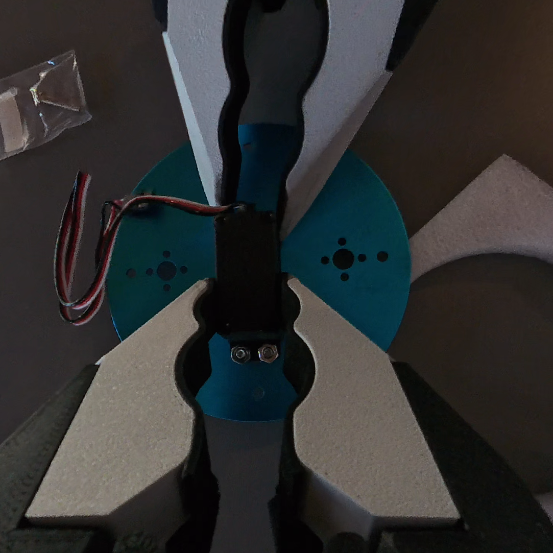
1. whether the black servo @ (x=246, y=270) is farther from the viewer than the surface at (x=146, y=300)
no
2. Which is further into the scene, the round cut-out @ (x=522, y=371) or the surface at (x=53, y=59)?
the surface at (x=53, y=59)
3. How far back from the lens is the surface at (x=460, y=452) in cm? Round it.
about 7 cm
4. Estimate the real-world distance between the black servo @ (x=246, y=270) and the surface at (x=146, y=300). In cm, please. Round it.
about 6 cm
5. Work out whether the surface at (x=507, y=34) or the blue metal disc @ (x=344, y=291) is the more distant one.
the surface at (x=507, y=34)
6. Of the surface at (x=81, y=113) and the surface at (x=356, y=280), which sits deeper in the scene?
the surface at (x=81, y=113)
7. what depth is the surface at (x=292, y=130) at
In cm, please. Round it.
about 17 cm
